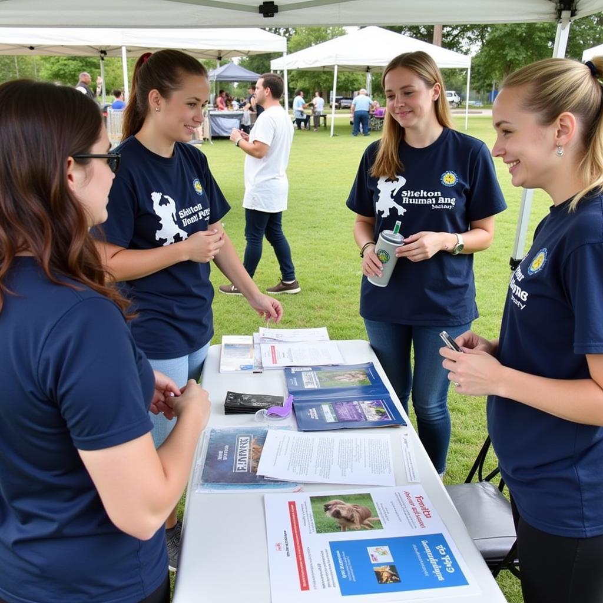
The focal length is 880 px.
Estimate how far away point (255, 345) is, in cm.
309.7
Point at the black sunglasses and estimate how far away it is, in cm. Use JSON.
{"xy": [106, 156], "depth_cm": 189.7}
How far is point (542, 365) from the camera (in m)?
2.117
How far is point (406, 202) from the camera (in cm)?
299.2
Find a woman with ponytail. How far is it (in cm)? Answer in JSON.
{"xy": [171, 227], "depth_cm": 273.9}
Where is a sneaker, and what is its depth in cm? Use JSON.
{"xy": [174, 545], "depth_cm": 292.2}
